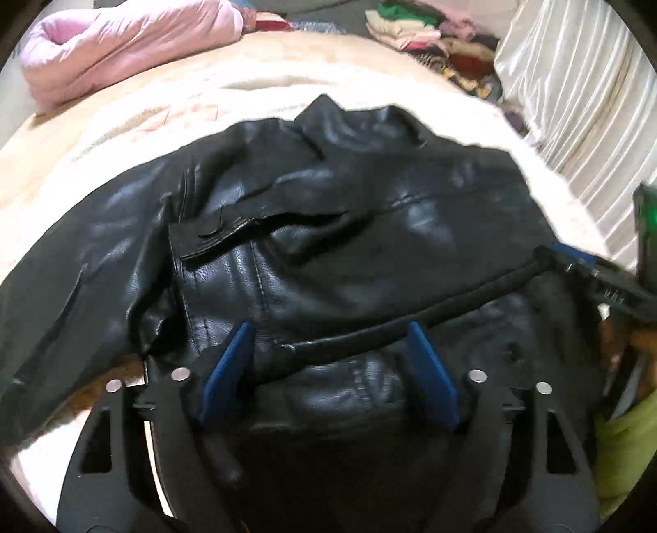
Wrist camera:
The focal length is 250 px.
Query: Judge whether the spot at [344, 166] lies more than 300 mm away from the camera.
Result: No.
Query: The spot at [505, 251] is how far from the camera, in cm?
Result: Roughly 18.5 cm.
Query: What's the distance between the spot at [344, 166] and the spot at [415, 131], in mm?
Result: My estimate is 149 mm.
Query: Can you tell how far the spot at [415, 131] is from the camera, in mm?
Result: About 272 mm.
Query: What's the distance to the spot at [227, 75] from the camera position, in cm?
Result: Roughly 33.6 cm from the viewpoint.
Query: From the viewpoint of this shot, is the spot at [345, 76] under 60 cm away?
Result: Yes.
